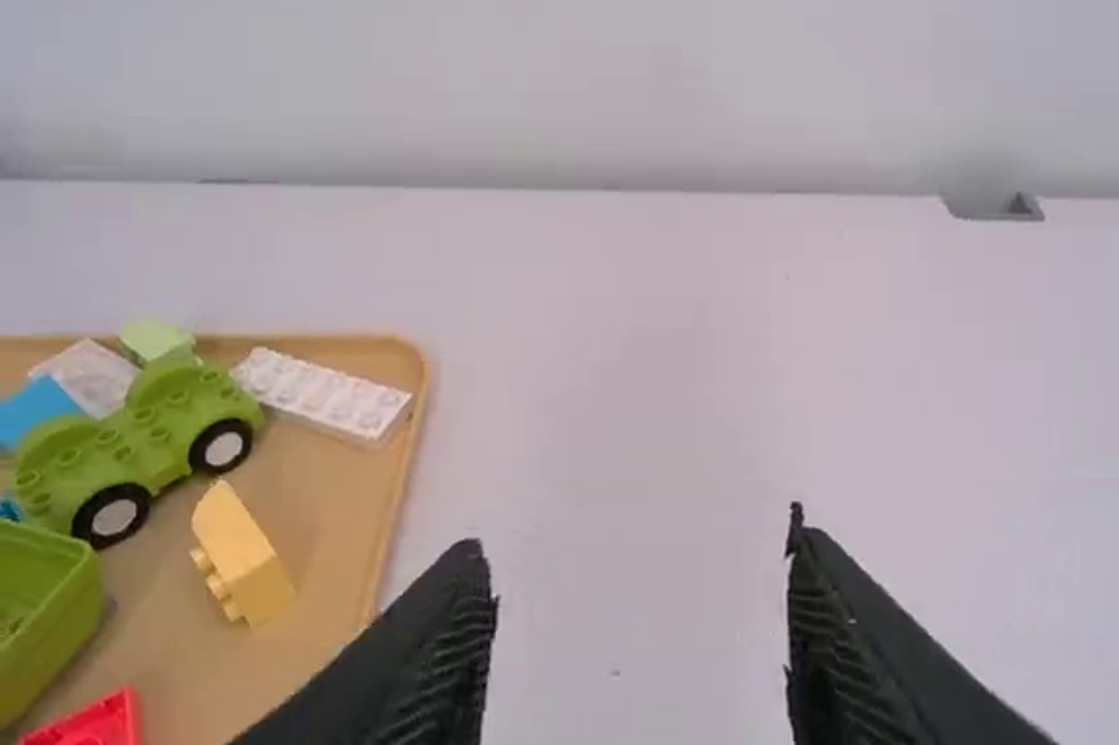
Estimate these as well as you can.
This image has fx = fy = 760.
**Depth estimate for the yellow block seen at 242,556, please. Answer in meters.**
0.283m

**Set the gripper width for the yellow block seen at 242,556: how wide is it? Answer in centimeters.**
2.8cm

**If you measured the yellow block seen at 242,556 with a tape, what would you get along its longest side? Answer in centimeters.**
5.5cm

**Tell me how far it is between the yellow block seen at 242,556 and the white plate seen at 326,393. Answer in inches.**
4.2in

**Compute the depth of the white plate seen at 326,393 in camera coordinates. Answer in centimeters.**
37.7cm

